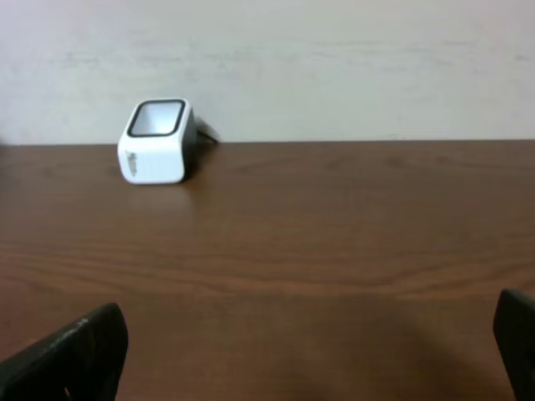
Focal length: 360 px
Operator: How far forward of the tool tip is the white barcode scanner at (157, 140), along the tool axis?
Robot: 392 millimetres
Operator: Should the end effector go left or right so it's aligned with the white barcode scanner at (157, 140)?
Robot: Left
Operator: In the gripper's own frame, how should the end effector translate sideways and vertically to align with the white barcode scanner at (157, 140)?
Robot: Left by 193 millimetres / down by 57 millimetres
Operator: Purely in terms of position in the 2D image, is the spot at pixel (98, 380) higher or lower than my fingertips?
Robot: Lower
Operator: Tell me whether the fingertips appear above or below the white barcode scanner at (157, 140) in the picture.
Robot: Below
